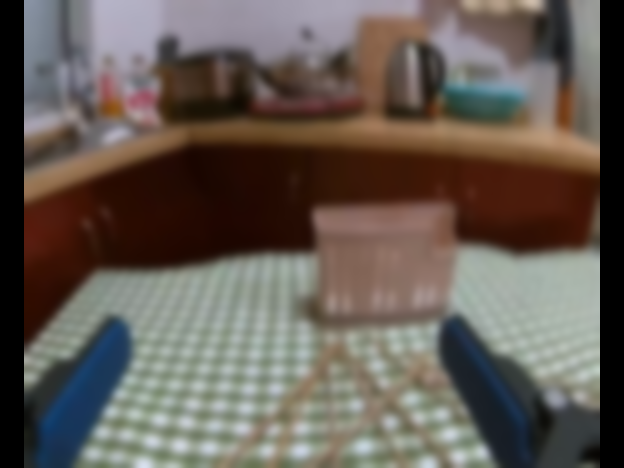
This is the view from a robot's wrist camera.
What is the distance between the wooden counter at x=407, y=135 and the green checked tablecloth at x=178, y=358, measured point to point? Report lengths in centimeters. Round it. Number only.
65
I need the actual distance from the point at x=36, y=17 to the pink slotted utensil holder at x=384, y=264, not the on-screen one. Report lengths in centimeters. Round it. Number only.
157
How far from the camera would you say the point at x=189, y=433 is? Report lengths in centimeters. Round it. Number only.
31
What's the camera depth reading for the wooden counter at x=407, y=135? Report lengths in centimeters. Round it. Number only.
79
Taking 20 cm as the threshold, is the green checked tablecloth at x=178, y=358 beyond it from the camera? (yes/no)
yes
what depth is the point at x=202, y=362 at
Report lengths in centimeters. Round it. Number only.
42
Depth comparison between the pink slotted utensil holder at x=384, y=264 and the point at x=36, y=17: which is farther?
point at x=36, y=17
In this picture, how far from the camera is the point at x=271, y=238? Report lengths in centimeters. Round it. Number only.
103
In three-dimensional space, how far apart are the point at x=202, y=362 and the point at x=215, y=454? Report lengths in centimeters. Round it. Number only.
14
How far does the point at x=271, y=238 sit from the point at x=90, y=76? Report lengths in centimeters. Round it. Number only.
87
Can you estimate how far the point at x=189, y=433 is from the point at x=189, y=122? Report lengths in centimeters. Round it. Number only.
101
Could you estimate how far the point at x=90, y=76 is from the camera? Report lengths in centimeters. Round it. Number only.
105
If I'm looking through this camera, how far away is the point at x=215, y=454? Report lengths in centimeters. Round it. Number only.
29
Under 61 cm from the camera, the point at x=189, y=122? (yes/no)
no
